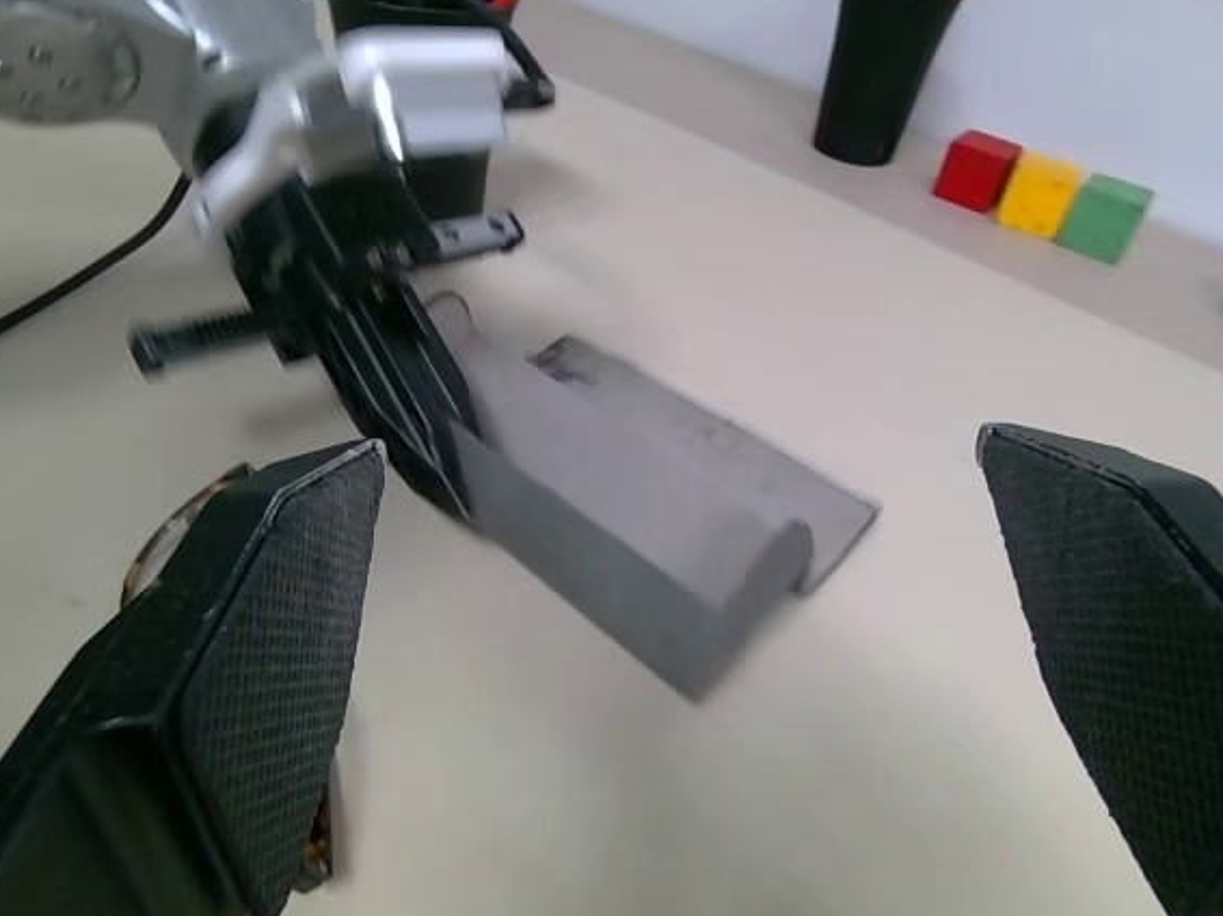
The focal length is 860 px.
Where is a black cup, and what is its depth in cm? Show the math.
Pixel: (878, 115)
Edges: (831, 62), (924, 81)
Span in pixels = sqrt((924 - 831)**2 + (81 - 62)**2) = 95 px
Real span ~ 6.3 cm
Distance = focal length * real span / span in pixels = 860 * 6.3 / 95 = 57.0 cm
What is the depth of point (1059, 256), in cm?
52.5
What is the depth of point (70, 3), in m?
0.226
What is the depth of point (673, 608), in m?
0.226
